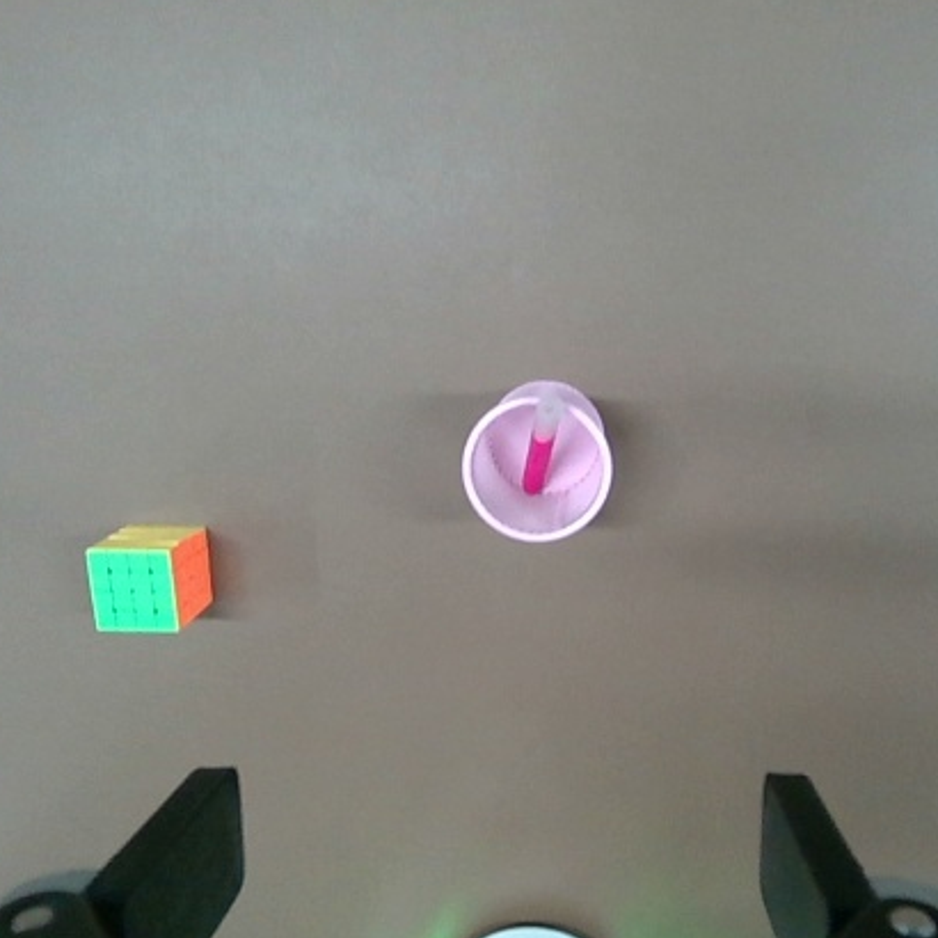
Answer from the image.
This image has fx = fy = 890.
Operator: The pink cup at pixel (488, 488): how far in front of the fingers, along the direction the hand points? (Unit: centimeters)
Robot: 41.8 centimeters
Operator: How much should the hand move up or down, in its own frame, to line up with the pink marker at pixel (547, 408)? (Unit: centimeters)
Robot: 8.0 centimeters up
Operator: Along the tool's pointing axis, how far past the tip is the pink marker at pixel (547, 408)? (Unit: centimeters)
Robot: 39.9 centimeters
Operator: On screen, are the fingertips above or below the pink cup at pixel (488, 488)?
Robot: below
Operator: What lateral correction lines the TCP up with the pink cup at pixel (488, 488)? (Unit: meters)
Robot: 0.036 meters to the left
